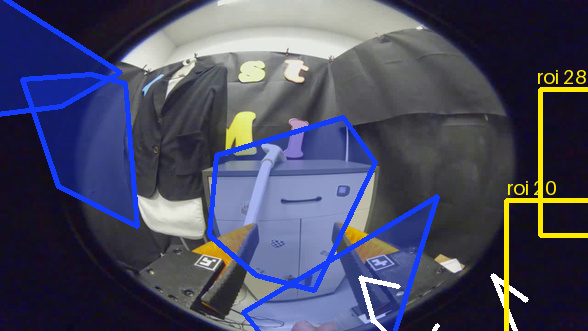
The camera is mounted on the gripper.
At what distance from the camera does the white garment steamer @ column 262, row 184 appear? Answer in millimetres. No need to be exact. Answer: 323 mm
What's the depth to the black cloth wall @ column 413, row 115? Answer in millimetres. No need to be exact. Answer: 499 mm
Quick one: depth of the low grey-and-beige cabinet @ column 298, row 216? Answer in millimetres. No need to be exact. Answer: 410 mm
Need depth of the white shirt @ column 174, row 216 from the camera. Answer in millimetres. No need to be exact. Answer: 369 mm
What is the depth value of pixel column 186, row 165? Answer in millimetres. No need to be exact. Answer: 387 mm
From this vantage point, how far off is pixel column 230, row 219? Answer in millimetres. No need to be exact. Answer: 377 mm
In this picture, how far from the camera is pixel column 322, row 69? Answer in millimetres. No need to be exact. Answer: 963 mm
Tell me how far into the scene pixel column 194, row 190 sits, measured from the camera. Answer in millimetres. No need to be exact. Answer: 400 mm
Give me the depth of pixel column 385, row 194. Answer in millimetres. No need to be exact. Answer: 738 mm
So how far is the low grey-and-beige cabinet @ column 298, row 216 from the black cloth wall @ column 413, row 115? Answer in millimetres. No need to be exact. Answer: 704 mm
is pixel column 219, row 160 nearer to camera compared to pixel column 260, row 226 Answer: No
